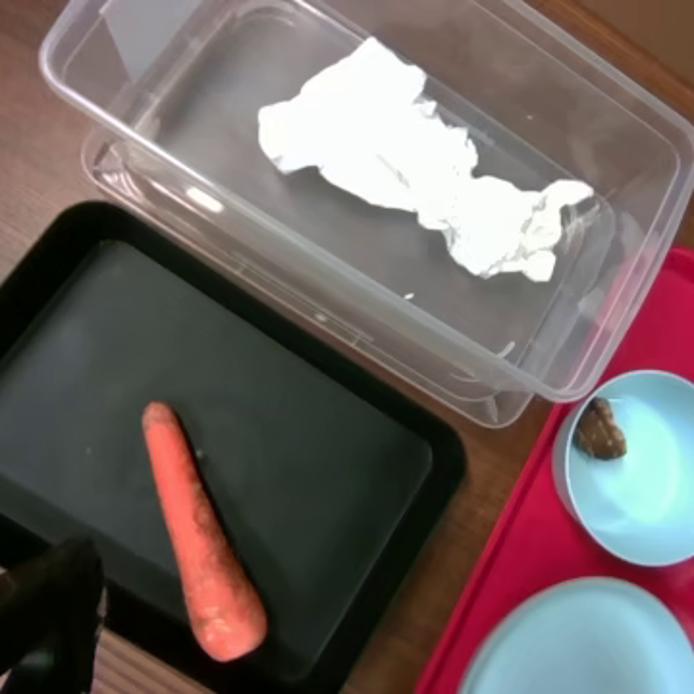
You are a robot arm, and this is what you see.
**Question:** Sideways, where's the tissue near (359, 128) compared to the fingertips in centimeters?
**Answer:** Centering the tool tip on the tissue near (359, 128) calls for a sideways translation of 3.4 cm left.

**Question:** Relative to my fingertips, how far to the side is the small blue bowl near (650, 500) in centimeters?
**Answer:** With respect to the gripper tips, the lateral displacement of the small blue bowl near (650, 500) is 16.3 cm right.

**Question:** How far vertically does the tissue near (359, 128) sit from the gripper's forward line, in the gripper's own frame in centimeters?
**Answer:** In the wrist view, the vertical jog that puts the tool tip in line with the tissue near (359, 128) is 2.4 cm up.

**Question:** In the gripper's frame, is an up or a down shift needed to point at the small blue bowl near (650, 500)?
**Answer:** For pointing at the small blue bowl near (650, 500), the required vertical shift in the gripper's frame is down.

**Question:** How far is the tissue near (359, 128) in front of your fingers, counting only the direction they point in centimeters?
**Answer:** Projected onto the approach axis, the distance from the fingertips to the tissue near (359, 128) comes to 34.2 cm.

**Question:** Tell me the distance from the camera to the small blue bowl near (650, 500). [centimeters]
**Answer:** Seen from the camera, the small blue bowl near (650, 500) lies at a depth of 42.8 cm.

